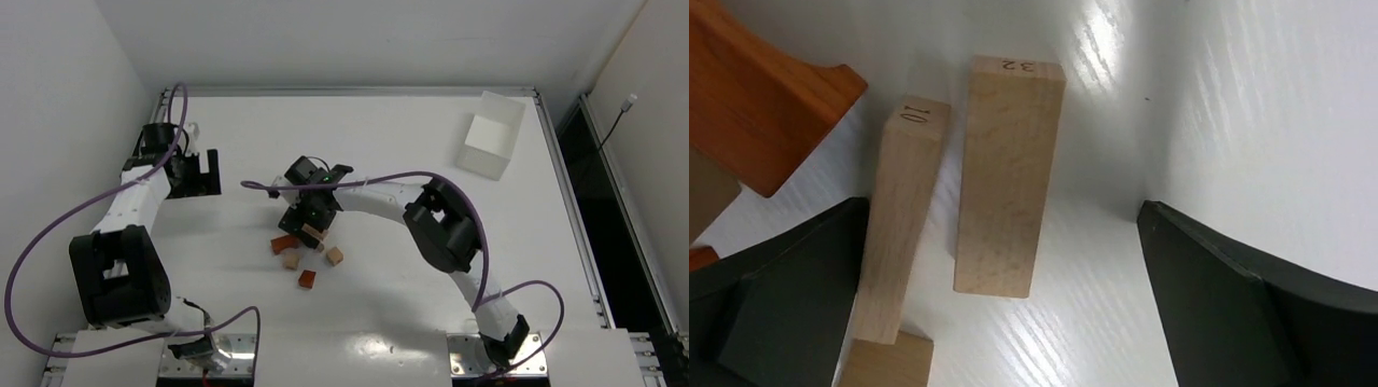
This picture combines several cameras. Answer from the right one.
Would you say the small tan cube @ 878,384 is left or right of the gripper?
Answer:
left
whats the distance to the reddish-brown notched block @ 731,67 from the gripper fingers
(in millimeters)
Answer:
around 85 millimetres
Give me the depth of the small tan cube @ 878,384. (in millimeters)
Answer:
around 155 millimetres
